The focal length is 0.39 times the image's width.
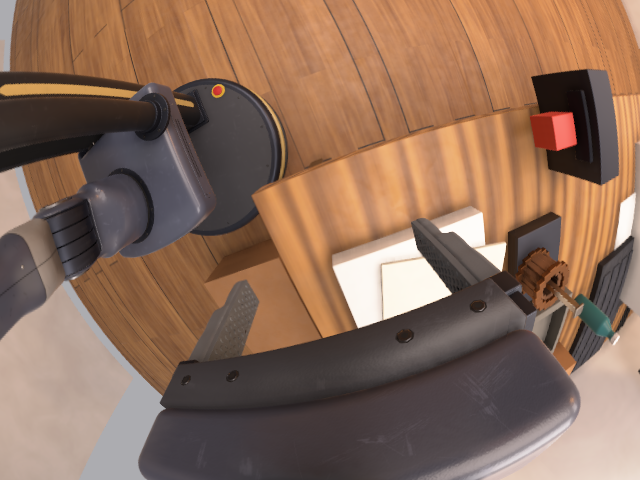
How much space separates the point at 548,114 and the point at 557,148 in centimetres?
5.0

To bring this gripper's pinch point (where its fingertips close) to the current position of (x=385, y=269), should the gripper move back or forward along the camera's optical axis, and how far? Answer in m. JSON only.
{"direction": "forward", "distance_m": 0.156}

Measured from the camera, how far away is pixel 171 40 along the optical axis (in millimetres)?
758

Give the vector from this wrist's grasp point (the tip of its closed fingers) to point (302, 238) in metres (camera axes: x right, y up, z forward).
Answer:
(-0.031, 0.018, 0.187)

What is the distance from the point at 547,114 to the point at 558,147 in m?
0.05

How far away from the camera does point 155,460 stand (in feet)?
0.12

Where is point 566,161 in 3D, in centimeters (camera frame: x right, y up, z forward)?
(38.1, 12.1, 23.5)

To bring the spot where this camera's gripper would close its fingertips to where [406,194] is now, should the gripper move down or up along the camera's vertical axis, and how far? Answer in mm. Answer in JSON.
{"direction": "up", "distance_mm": 77}

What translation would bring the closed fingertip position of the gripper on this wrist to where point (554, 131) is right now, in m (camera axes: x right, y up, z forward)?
(0.284, 0.150, 0.033)

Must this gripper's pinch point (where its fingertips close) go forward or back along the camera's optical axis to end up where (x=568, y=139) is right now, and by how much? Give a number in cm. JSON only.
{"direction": "forward", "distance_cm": 3.3}

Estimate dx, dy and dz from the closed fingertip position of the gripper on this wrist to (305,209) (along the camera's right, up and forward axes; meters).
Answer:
(-0.026, 0.056, 0.171)

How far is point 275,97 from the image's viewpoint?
901mm

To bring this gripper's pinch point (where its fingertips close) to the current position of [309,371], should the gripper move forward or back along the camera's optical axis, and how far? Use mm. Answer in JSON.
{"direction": "back", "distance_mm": 98}

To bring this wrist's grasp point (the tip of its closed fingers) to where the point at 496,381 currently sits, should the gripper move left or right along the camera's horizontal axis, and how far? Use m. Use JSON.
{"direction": "right", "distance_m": 0.027}

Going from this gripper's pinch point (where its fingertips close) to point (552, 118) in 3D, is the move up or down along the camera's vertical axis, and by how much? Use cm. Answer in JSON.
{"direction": "up", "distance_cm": 16.4}

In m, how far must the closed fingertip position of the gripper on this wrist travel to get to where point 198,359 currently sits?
0.09

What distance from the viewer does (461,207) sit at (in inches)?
12.60

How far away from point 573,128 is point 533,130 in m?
0.07

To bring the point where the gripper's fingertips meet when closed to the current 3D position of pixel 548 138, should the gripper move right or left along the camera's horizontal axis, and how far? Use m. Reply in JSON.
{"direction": "right", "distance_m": 0.287}

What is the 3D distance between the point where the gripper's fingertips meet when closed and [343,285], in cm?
18.2
